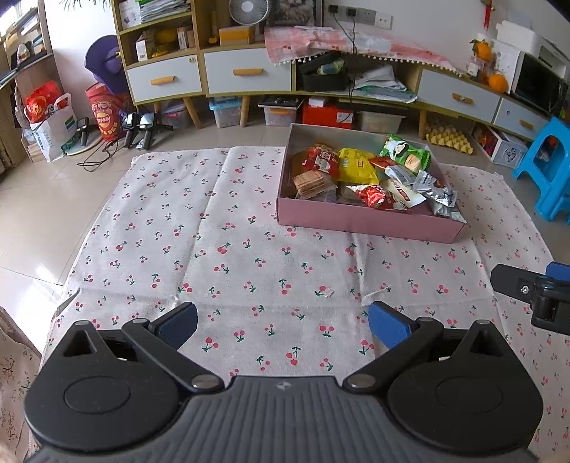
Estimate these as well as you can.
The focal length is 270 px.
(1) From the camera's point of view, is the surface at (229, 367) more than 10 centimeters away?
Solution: Yes.
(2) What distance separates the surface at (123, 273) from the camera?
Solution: In camera coordinates, the surface at (123, 273) has a depth of 29.2 centimeters.
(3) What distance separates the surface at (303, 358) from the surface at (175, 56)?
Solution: The vector from the surface at (303, 358) to the surface at (175, 56) has a length of 118.9 centimeters.
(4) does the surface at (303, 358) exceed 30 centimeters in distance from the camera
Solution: No.
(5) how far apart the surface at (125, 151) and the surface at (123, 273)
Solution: As the crow flies, the surface at (125, 151) to the surface at (123, 273) is 112.3 centimeters.
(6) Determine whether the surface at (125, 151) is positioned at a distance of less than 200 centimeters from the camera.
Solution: Yes.
